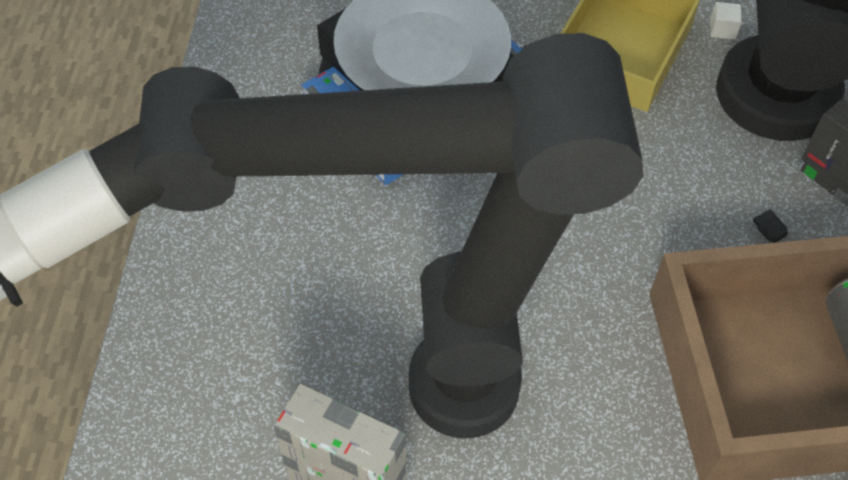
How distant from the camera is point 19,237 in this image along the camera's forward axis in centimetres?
79.8

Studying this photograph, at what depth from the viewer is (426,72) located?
1.11m

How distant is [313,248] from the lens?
108.2cm

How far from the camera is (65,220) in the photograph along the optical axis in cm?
80.4

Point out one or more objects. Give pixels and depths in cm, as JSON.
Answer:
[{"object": "plug", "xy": [771, 226], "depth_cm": 108.5}]

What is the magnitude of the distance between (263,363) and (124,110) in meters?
1.32

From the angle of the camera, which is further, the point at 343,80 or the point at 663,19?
the point at 663,19

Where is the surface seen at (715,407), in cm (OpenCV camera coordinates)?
(24.8, 14.3, 90.8)

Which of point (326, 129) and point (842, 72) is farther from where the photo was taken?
point (842, 72)

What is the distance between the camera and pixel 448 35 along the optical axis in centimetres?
113.5

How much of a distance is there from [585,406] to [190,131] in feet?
1.45

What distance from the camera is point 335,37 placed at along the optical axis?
111.3 cm

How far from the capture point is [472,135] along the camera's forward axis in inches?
26.93

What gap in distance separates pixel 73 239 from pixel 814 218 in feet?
2.41

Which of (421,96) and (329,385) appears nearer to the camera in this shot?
(421,96)

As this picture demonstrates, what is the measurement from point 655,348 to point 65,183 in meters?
0.56

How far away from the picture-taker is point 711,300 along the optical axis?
41.29 inches

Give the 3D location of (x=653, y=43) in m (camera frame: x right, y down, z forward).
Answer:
(0.266, -0.228, 1.237)
